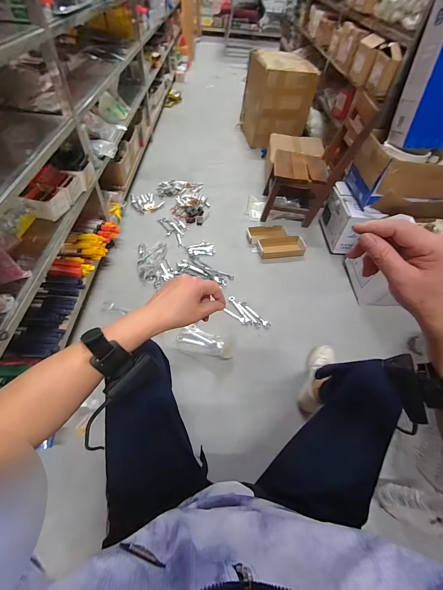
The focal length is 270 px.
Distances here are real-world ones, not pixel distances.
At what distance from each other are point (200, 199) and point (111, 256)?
607mm

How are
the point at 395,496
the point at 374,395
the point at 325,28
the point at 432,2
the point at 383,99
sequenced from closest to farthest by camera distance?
the point at 374,395
the point at 395,496
the point at 432,2
the point at 383,99
the point at 325,28

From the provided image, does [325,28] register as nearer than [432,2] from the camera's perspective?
No

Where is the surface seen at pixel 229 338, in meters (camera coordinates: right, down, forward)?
(0.028, 0.160, 0.986)

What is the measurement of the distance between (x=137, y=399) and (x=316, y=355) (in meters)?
0.688

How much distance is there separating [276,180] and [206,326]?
2.567 ft

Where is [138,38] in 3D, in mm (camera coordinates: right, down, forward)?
(-485, -1503, 1576)

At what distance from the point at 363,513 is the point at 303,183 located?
1.254m

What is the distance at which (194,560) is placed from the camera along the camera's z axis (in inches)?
8.33

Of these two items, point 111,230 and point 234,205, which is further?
point 234,205

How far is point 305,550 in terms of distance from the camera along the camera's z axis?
0.768ft

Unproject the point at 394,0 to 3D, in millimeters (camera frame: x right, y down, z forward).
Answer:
(726, -1236, 1127)

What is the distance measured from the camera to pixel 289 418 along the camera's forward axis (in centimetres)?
85.2

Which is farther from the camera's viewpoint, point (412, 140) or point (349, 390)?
point (412, 140)

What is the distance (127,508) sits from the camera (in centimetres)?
44.5

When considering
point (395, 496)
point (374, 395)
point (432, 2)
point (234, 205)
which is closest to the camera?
point (374, 395)

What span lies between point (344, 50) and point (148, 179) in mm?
1240

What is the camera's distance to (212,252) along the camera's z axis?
1.313m

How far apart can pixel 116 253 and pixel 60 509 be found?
3.055ft

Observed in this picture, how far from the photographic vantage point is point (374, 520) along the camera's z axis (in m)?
0.731

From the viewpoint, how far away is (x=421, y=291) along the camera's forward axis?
24.0 cm

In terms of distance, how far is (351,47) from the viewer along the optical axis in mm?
1355

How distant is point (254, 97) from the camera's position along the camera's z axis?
1906 mm
